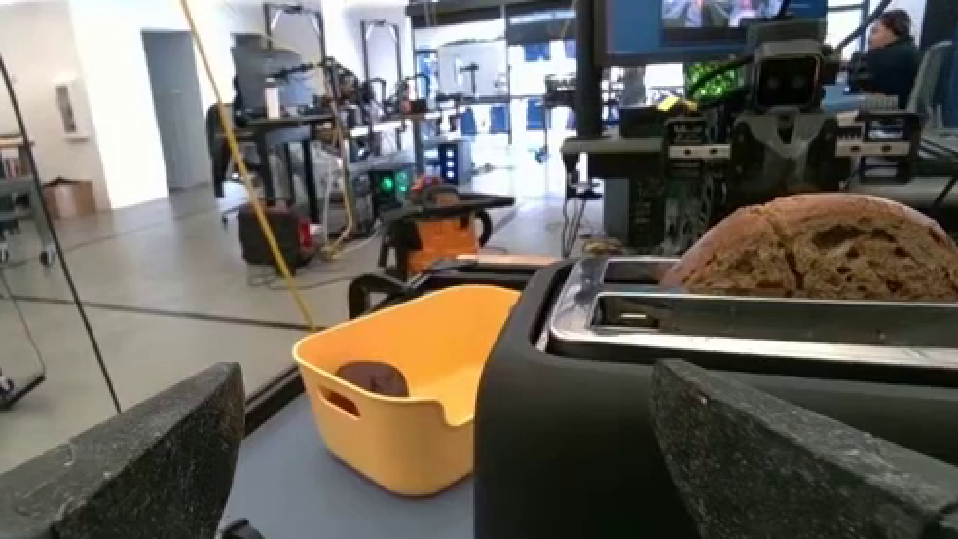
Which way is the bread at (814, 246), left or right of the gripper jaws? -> right
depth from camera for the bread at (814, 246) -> roughly 208 mm
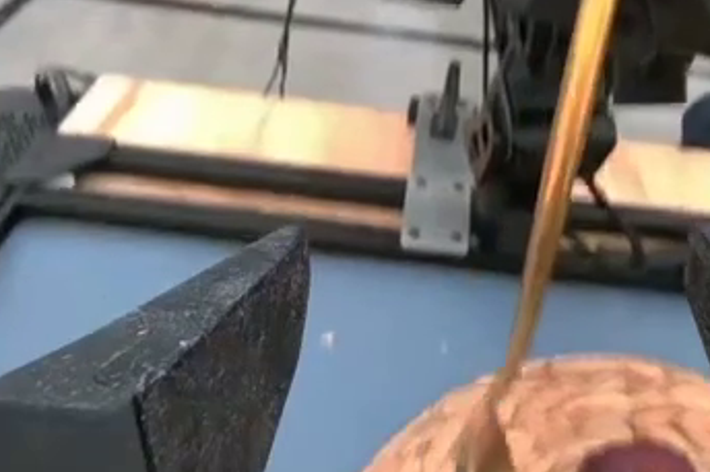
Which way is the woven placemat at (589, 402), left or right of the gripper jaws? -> right
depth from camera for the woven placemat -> roughly 412 mm
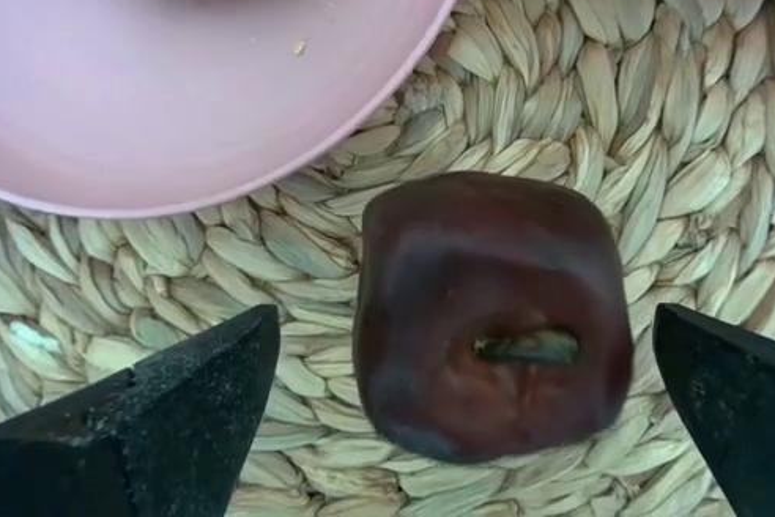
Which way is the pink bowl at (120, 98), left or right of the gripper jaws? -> left
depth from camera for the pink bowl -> roughly 155 mm
